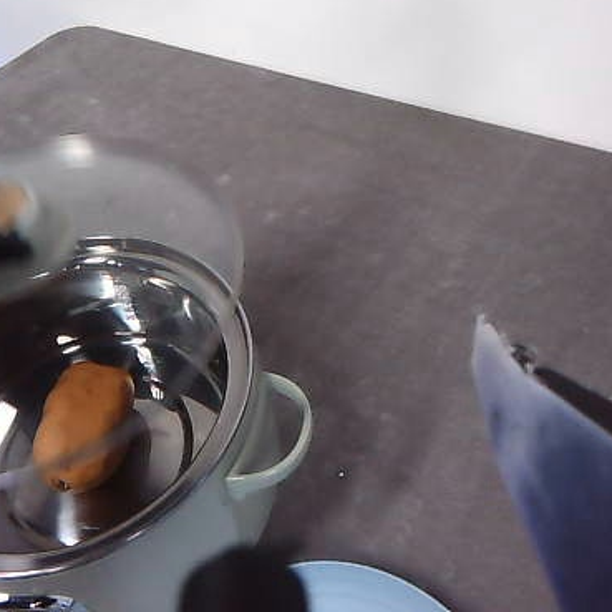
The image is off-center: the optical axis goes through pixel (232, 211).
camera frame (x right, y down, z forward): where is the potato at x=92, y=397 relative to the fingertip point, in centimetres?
(-8.9, 9.2, 34.0)

